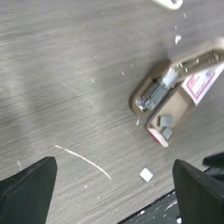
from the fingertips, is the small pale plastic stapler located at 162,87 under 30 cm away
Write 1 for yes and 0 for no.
1
